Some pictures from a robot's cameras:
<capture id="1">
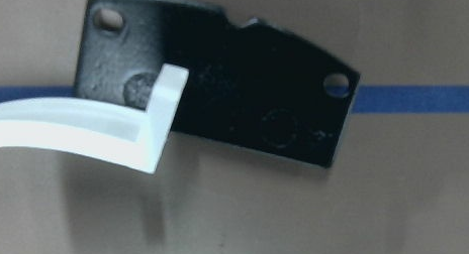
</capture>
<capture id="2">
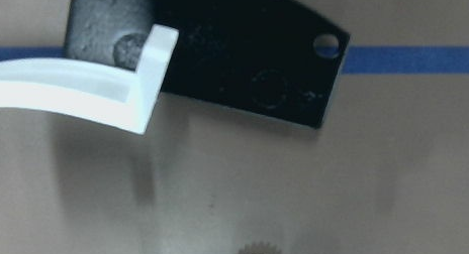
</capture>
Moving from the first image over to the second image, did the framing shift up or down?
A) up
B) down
B
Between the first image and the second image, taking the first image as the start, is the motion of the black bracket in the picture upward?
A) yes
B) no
A
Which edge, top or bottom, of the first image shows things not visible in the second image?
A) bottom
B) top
B
